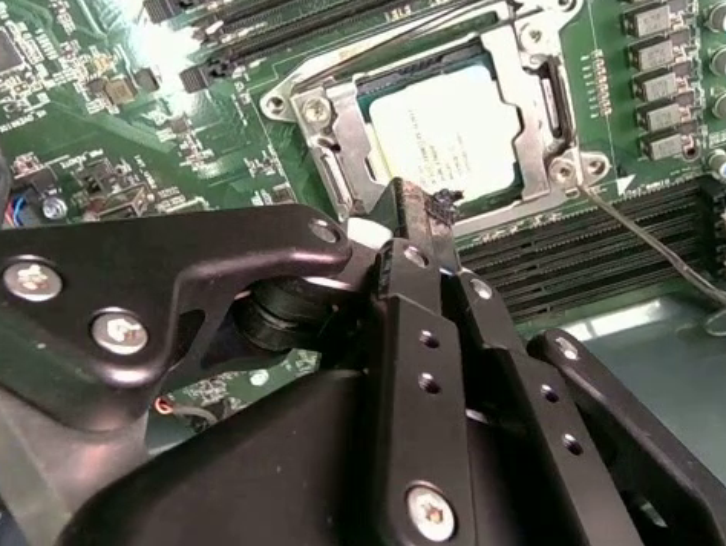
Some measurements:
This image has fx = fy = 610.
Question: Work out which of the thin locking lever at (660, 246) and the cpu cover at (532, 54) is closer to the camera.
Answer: the cpu cover

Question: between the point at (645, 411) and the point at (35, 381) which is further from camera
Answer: the point at (645, 411)

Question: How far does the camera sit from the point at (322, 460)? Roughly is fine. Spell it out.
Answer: seven centimetres

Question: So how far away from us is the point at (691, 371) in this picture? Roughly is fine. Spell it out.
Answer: twenty-one centimetres

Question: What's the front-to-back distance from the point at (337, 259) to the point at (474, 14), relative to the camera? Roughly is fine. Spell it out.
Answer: seven centimetres

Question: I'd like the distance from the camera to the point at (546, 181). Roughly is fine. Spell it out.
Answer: twenty centimetres

